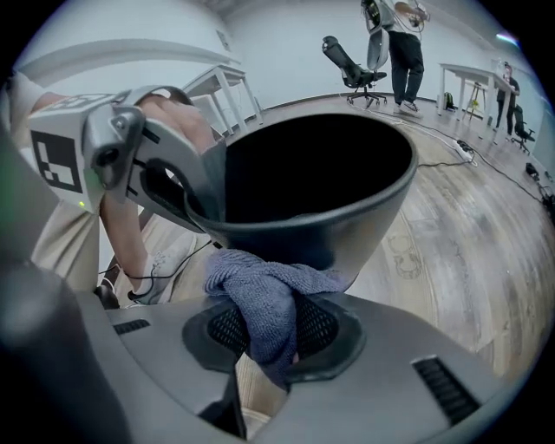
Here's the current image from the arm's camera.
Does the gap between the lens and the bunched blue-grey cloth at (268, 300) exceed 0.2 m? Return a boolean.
false
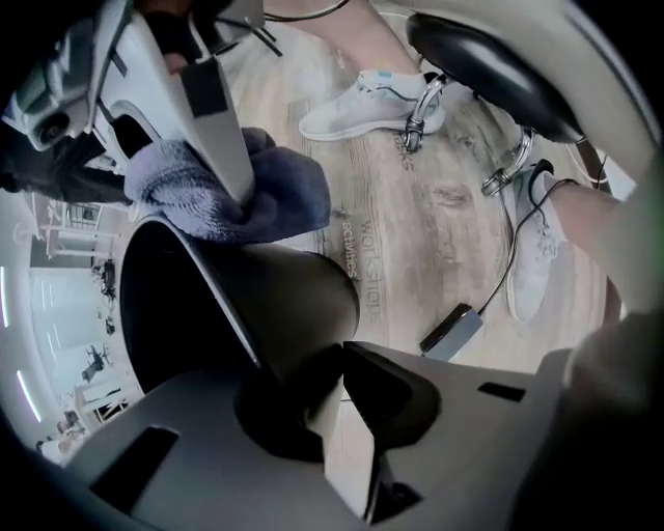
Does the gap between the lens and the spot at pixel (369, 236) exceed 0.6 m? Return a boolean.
false
